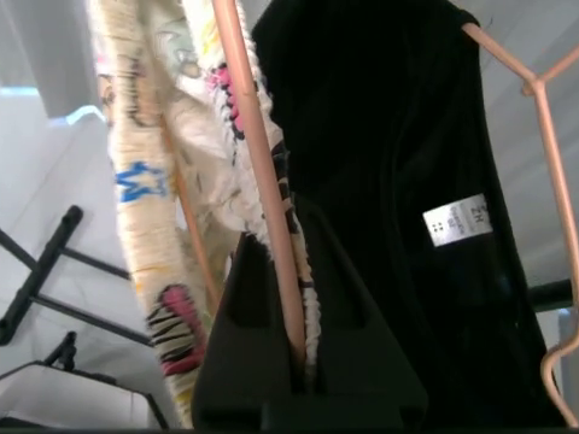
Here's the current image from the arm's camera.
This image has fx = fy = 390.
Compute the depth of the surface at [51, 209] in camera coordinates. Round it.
109 centimeters
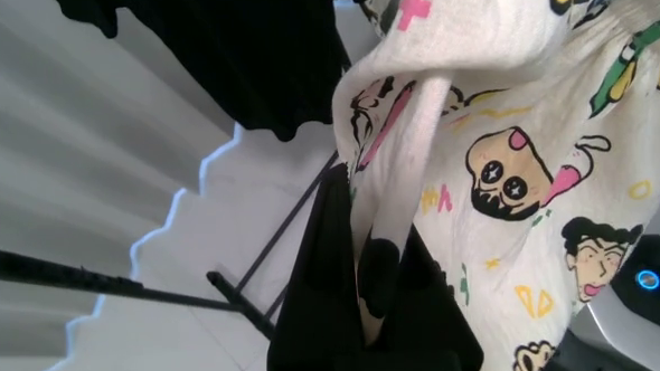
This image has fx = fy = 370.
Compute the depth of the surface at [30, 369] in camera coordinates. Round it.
120 centimeters
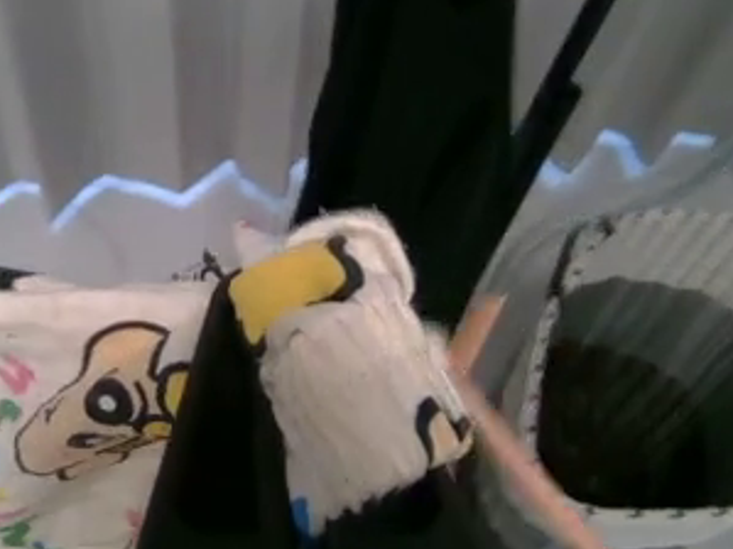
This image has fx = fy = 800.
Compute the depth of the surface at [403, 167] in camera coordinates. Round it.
71 centimeters
